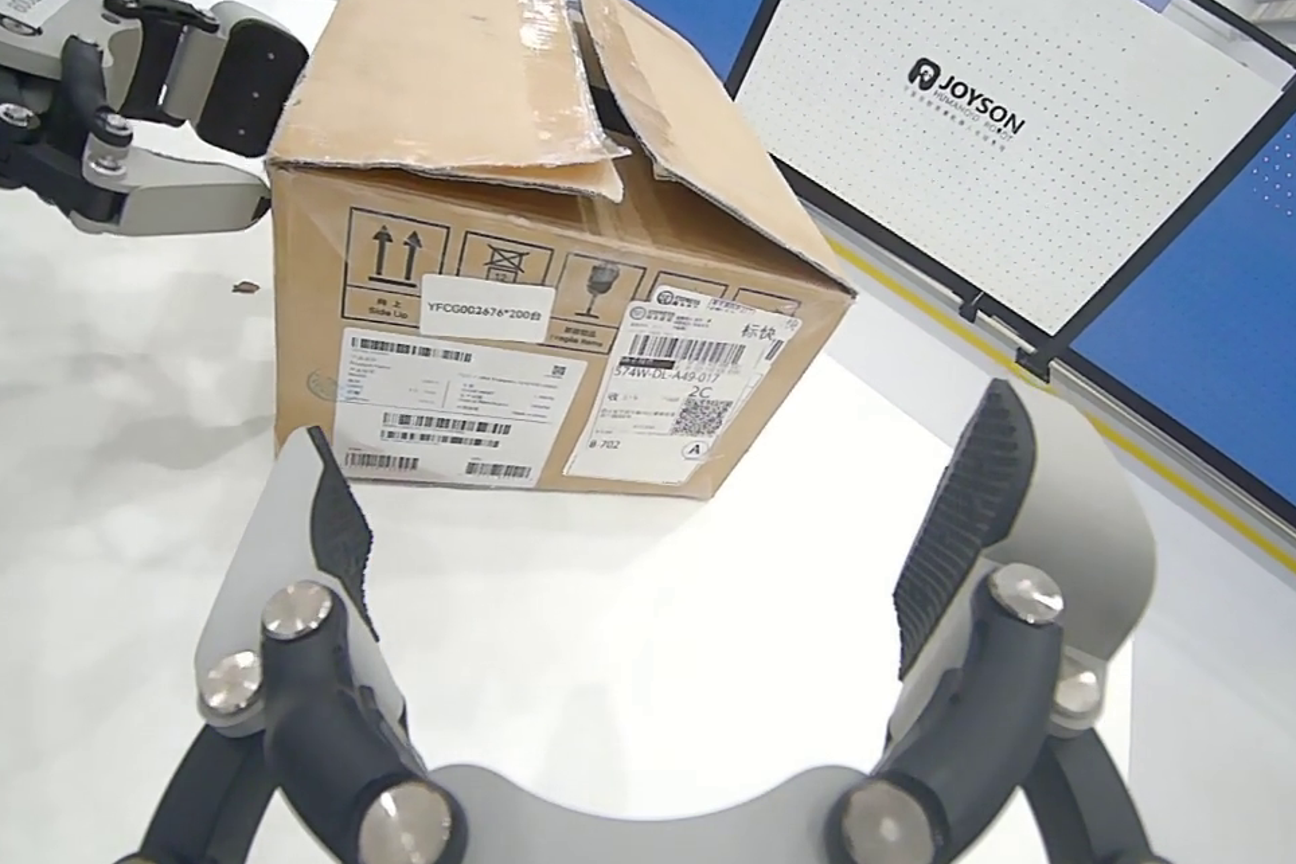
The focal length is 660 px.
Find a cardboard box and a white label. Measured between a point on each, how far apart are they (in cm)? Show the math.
Cardboard box: pixel (519, 294), depth ≈ 26.3 cm
White label: pixel (424, 407), depth ≈ 29.8 cm
Offset across the image ≈ 7.0 cm
Depth offset = 29.8 − 26.3 = 3.5 cm
Distance = √(offset across the image² + depth offset²) = √(7.0² + 3.5²) = 7.8 cm
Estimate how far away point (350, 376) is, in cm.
27.8
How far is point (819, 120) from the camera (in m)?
2.384
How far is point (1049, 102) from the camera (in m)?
2.008
